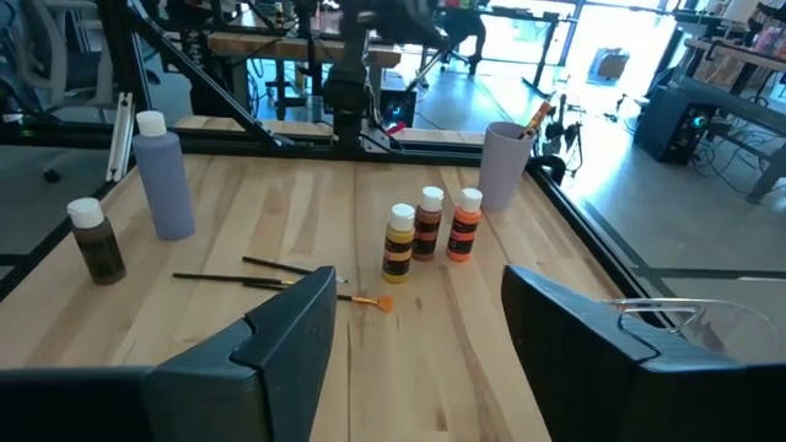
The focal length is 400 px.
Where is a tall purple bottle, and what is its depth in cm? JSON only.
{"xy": [156, 143], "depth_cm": 45.4}
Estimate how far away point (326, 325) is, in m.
0.089
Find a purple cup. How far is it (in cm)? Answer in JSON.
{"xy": [506, 149], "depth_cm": 60.6}
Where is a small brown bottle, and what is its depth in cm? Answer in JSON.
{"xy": [93, 235], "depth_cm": 41.3}
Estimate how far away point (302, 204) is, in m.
0.625
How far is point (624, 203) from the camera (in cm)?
250.9
